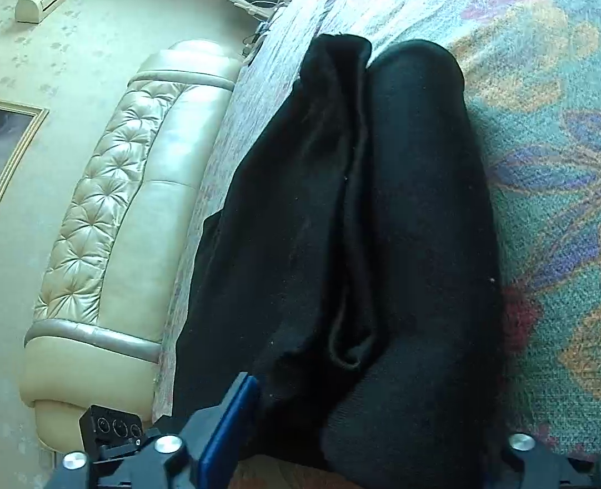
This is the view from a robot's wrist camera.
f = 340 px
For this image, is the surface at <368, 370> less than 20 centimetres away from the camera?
Yes.
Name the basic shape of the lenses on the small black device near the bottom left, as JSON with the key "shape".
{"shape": "round"}
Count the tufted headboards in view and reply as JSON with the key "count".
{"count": 1}
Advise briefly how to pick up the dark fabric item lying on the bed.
Pinch a raised fold and lift gently
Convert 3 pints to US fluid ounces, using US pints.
48 fluid ounces
